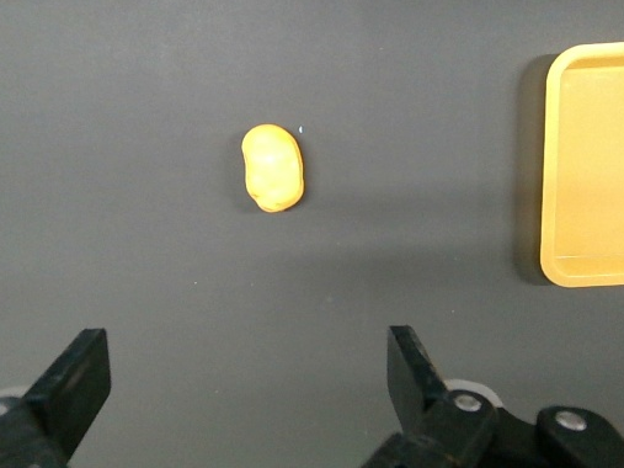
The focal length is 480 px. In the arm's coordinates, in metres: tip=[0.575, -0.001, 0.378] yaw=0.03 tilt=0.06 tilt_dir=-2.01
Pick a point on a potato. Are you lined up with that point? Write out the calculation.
Potato: pixel (272, 166)
Going straight down, the gripper lands at: (279, 190)
Gap right in the image ≈ -0.006 m
Gap up in the image ≈ 0.025 m
Image right, in the arm's axes = (cos(yaw), sin(yaw)) = (cos(0.03), sin(0.03)) = (1.000, 0.030)
Image up, in the arm's axes = (-sin(yaw), cos(yaw)) = (-0.030, 1.000)
Move = gap right * image right + gap up * image up = -0.006 * (1.000, 0.030) + 0.025 * (-0.030, 1.000) = (-0.007, 0.025) m
New position = tip + move = (0.575, -0.001) + (-0.007, 0.025) = (0.568, 0.024) m
Distance to move = sqrt((-0.007)^2 + 0.025^2) = 0.026 m
Lined up (within 0.02 m)? 0.026 >= 0.02, so no
